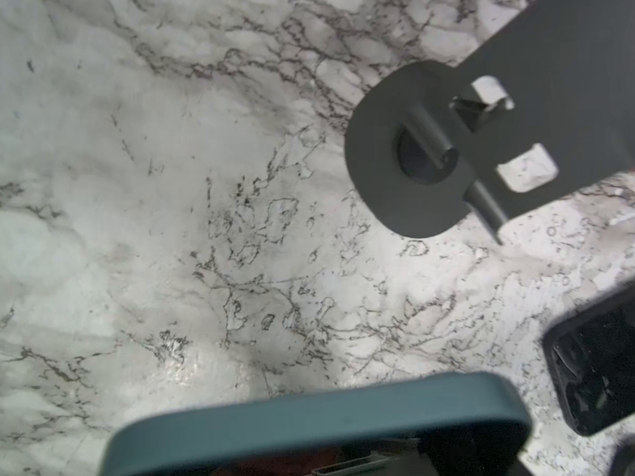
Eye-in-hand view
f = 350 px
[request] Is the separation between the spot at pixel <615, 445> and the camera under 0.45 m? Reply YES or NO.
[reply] YES
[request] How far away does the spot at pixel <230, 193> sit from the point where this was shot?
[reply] Around 0.177 m
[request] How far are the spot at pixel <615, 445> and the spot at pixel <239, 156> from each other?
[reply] Around 0.291 m
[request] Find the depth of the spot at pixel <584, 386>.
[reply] Around 0.215 m
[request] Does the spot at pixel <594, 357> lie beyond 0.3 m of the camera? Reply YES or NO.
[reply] NO
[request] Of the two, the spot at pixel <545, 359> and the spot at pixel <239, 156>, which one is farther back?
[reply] The spot at pixel <545, 359>
